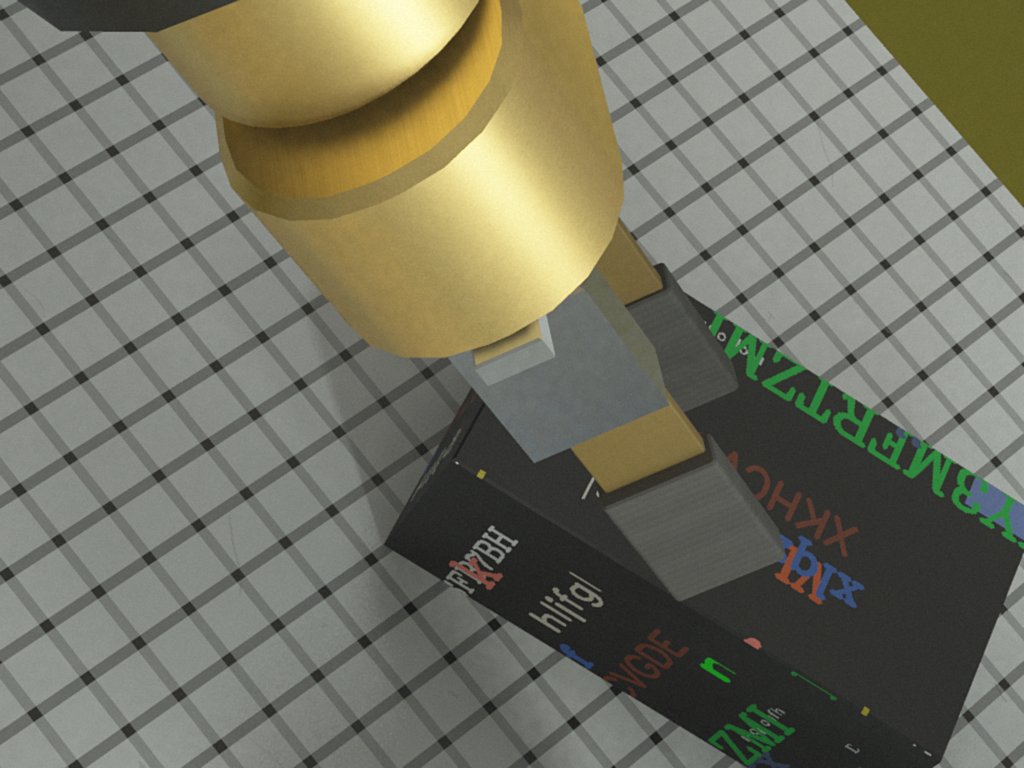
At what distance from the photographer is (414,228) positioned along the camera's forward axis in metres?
0.441

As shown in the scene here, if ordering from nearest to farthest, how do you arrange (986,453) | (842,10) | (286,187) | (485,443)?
(286,187) → (485,443) → (986,453) → (842,10)

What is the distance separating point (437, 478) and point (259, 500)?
2.47 inches

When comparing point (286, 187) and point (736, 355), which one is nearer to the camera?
point (286, 187)

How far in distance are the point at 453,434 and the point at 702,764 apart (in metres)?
0.123

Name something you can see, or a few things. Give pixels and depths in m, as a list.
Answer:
- box [772,637]: 0.788 m

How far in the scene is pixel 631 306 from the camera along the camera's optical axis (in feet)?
1.835

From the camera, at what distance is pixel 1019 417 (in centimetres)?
93.4

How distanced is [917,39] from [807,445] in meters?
1.072

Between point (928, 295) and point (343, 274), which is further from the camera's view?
point (928, 295)

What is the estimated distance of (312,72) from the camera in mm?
434

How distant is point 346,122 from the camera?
44.5cm

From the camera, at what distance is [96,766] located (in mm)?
768

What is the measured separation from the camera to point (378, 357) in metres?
0.857

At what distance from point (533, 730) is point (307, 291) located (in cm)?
15.1

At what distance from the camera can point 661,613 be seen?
793 mm

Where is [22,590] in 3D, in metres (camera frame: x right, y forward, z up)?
(-0.136, 0.783, -0.057)

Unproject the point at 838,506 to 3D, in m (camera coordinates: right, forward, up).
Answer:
(0.094, 0.816, -0.035)
